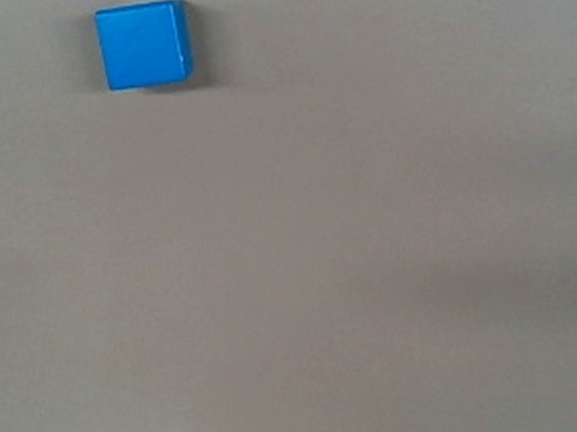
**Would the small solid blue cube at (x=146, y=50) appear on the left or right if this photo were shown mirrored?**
Right

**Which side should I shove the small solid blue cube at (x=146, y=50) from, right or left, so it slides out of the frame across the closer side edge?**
Right

